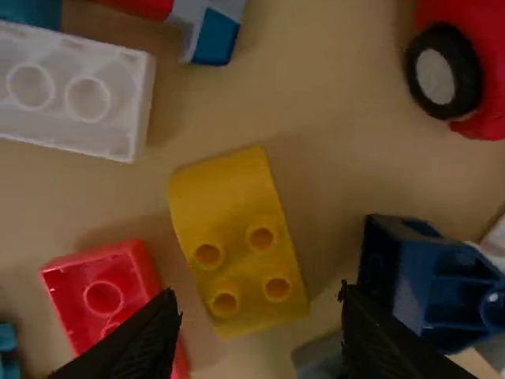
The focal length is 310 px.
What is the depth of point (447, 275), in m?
0.082
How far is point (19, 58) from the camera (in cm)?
8.6
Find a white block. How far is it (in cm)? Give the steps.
Pixel: (72, 90)
Opposite edges: (59, 148), (81, 37)
Size in the image = sqrt((81 - 59)^2 + (148 - 37)^2) = 113 px
True size: about 3.2 cm
Distance = focal length * true size / size in the image = 310 * 3.2 / 113 = 8.8 cm
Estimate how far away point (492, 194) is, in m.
0.112
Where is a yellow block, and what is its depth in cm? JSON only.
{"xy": [237, 238], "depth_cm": 9.4}
